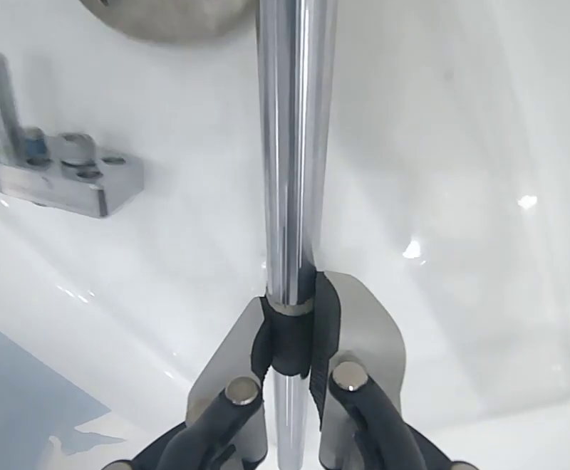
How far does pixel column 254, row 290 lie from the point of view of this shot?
Close to 16.5 cm.

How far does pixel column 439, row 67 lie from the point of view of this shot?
Close to 10.9 cm.

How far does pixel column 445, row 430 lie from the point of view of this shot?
Close to 19.2 cm.

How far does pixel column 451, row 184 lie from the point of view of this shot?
Close to 12.5 cm.

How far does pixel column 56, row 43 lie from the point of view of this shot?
Close to 12.0 cm.

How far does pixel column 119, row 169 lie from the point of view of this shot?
Close to 12.7 cm.

